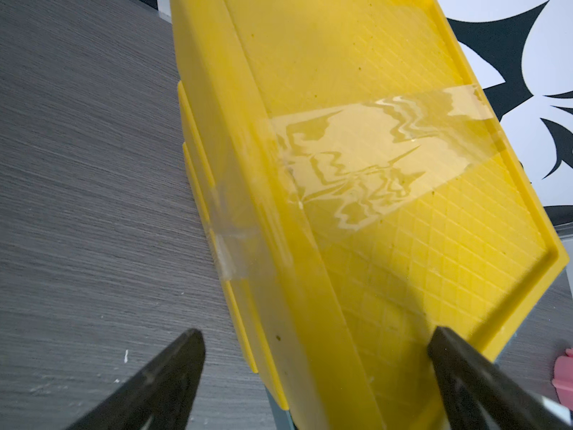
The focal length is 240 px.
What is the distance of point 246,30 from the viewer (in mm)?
106

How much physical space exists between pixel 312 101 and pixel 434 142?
73 millimetres

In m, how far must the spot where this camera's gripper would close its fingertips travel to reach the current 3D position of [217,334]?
0.203

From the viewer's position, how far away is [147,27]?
0.344m

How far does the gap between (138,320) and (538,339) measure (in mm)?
681

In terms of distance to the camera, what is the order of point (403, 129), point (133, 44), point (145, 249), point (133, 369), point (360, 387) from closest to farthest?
point (360, 387)
point (403, 129)
point (133, 369)
point (145, 249)
point (133, 44)

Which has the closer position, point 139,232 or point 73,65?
point 139,232

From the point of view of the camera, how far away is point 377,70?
0.128m

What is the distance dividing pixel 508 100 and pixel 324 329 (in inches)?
19.35

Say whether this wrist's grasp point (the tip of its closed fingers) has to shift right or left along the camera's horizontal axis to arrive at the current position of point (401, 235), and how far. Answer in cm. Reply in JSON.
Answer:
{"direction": "right", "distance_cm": 4.0}

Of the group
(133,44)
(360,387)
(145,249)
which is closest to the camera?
(360,387)

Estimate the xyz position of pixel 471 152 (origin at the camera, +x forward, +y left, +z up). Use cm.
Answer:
(13.4, -11.3, 3.6)

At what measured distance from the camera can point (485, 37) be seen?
288mm

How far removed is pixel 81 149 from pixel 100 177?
0.113 feet

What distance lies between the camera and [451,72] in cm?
15.3

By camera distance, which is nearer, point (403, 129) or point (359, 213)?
point (359, 213)

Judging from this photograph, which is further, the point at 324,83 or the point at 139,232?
the point at 139,232

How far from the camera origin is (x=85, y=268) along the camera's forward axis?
0.250 meters

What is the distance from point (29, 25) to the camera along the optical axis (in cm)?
29.6

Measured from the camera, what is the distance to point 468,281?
106mm

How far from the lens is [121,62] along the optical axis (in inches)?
12.50

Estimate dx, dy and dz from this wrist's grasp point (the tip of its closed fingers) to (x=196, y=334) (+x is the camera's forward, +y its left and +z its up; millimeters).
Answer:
(3, 45, 4)

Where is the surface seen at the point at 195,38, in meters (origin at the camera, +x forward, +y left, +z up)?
(0.090, 0.032, 0.060)

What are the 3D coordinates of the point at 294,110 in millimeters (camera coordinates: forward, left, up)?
(101, -4, 42)

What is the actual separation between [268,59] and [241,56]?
21 millimetres

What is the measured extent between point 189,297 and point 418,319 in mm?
238

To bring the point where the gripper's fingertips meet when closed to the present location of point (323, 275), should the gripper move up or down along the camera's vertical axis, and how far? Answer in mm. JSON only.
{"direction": "up", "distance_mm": 30}
